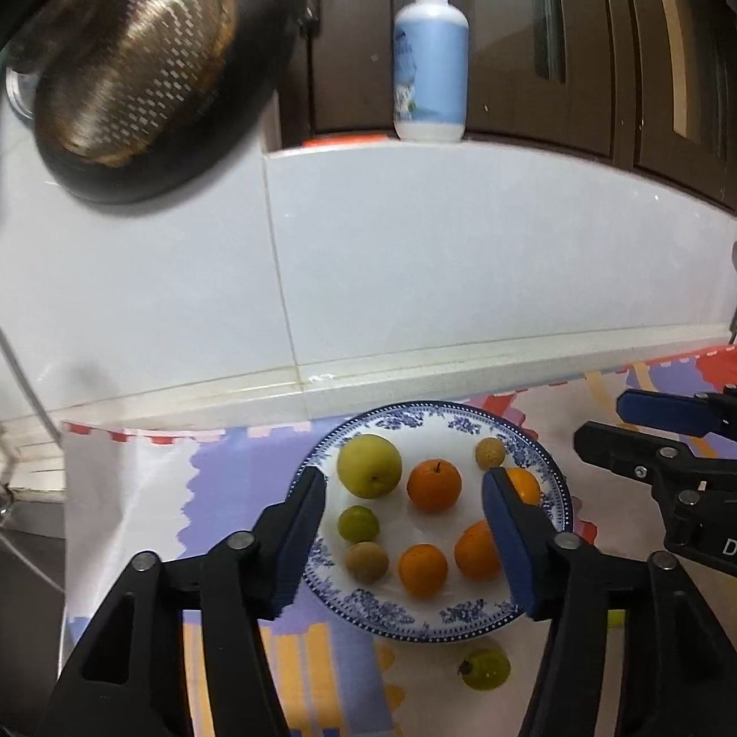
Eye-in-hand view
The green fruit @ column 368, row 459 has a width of 0.05 m.
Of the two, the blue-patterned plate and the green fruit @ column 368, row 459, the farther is the green fruit.
